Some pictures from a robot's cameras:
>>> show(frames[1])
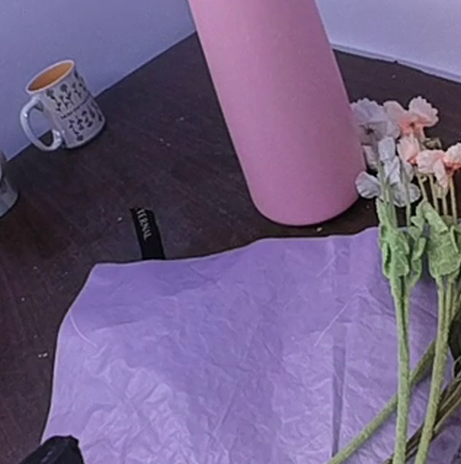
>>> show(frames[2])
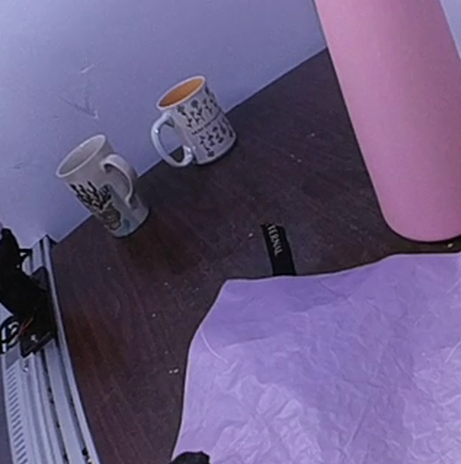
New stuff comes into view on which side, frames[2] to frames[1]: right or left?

Right

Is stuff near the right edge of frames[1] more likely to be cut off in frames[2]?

Yes

